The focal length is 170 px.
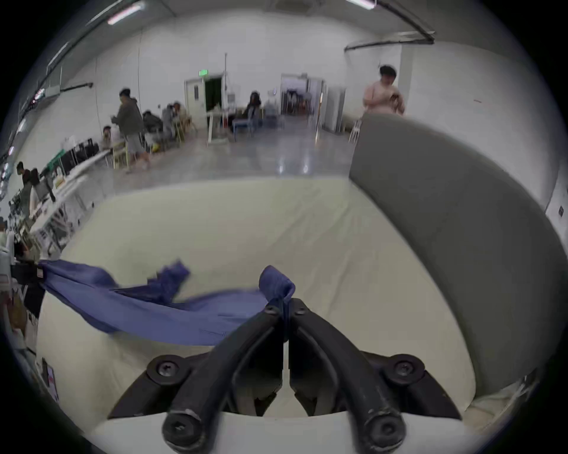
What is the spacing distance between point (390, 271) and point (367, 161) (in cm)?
62.0

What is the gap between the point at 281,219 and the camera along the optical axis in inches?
26.49

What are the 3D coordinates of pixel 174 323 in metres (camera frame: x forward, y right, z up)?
(0.279, -0.240, -0.213)

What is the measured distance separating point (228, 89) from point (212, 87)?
66.4cm

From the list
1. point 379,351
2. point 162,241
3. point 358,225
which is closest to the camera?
point 379,351

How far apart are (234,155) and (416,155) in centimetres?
272.2

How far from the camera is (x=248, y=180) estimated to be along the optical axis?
0.903 m

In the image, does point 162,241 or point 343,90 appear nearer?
point 162,241

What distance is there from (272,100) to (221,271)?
671.3 centimetres

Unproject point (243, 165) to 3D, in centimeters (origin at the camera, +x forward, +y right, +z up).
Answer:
(230.9, -59.8, 89.4)

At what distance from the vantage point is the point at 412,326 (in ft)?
1.147

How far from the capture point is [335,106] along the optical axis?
4.789m

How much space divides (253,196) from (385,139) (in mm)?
715

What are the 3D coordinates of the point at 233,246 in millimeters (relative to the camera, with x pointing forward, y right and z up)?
(556, -174, -66)

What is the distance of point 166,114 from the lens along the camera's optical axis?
9.062 feet

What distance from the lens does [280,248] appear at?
0.561 metres

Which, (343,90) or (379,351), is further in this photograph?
(343,90)

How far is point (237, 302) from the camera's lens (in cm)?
40.3

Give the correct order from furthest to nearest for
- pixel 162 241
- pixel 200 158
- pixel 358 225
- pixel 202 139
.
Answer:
pixel 202 139 > pixel 200 158 > pixel 358 225 > pixel 162 241

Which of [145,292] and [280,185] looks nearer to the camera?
[145,292]

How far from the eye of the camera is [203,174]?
6.791 feet

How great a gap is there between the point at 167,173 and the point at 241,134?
96.24 inches

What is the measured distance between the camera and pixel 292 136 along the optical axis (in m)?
3.893
